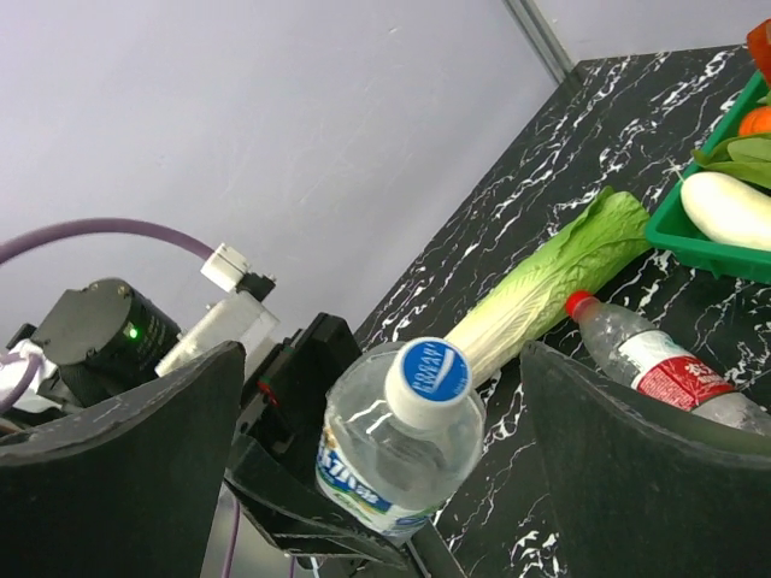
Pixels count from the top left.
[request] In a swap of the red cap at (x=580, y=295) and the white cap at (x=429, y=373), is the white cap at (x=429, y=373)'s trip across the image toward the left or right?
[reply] right
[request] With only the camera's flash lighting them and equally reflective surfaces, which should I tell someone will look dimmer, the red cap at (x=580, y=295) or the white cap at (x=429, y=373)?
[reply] the red cap
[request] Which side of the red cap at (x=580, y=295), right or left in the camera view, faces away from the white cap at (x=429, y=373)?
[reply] right
